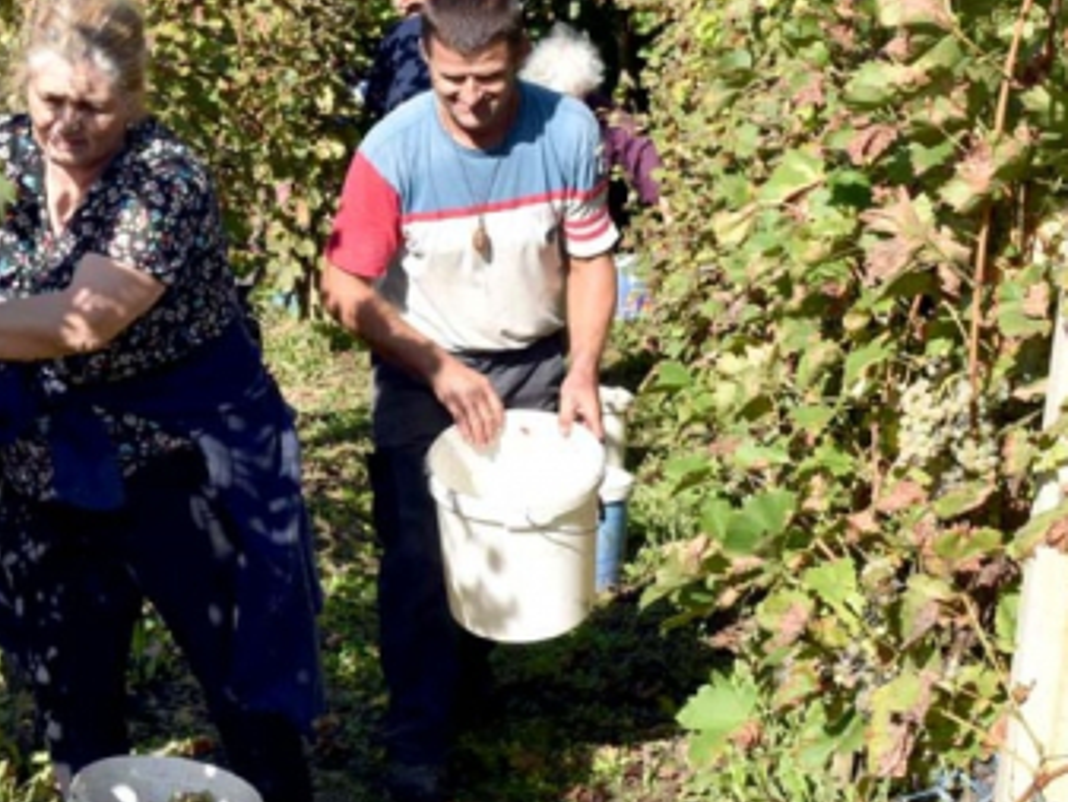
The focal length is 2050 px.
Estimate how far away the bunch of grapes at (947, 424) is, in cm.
299.4
